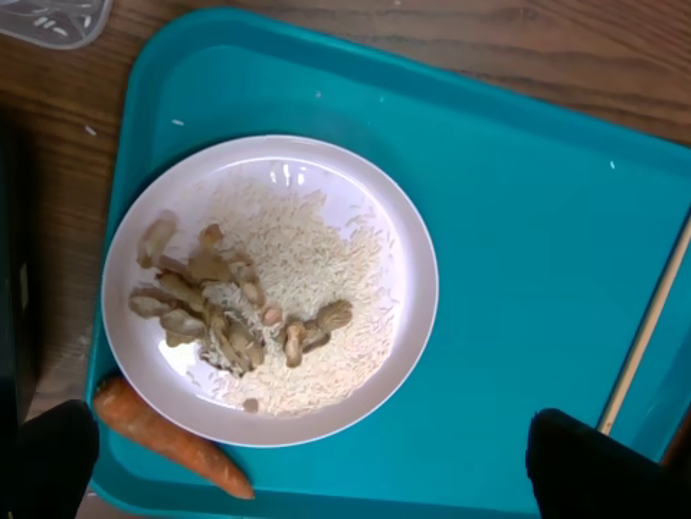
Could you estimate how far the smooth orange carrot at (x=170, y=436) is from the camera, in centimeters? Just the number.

26.5

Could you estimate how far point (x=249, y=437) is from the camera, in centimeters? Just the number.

28.4

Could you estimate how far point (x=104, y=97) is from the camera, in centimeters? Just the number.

22.6

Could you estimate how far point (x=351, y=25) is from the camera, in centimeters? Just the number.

24.2

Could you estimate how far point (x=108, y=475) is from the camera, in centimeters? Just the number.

28.1

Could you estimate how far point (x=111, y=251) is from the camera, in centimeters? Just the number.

23.3

